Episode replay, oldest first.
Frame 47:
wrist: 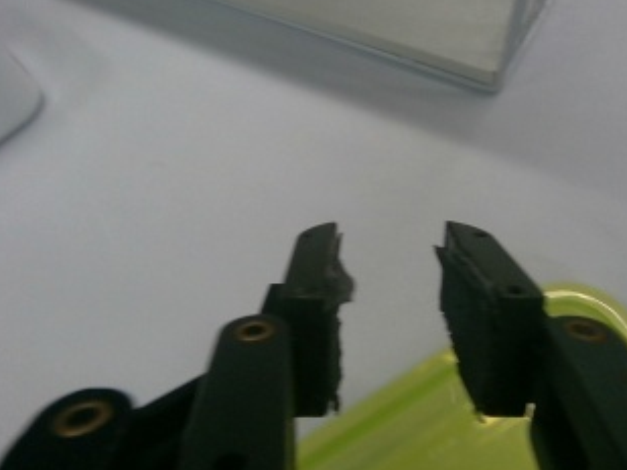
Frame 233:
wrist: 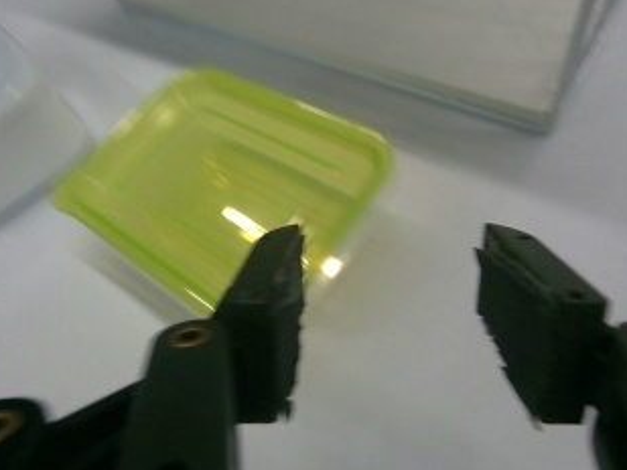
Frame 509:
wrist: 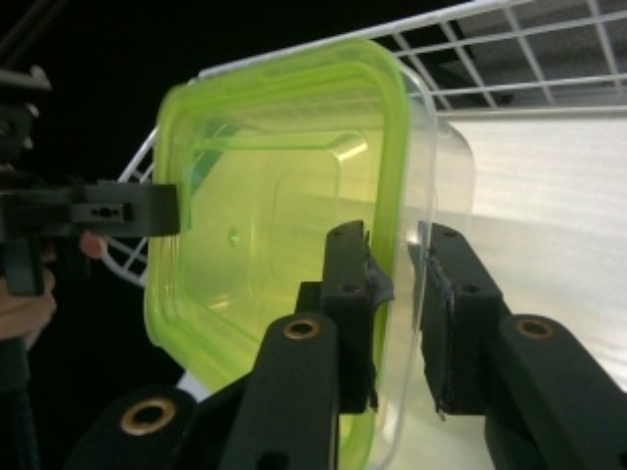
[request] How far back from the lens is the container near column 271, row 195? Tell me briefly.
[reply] Close to 18.2 cm.
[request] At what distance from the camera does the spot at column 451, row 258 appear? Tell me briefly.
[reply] It's 8.4 cm away.
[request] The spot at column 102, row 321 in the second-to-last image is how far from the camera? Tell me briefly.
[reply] The camera is 25.0 cm from the spot at column 102, row 321 in the second-to-last image.
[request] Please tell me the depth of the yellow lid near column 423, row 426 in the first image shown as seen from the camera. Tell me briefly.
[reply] Around 18.2 cm.
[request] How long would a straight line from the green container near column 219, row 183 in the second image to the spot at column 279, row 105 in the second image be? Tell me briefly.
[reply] That's roughly 6.3 cm.
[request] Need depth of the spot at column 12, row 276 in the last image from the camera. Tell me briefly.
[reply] Depth: 21.2 cm.
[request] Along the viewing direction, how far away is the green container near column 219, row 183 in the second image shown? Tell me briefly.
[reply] Somewhere near 26.7 cm.
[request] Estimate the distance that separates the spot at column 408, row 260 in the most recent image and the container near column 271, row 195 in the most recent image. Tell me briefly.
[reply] Approximately 10.0 cm.
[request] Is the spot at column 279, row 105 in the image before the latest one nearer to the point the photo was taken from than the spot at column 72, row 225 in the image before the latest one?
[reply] Yep.
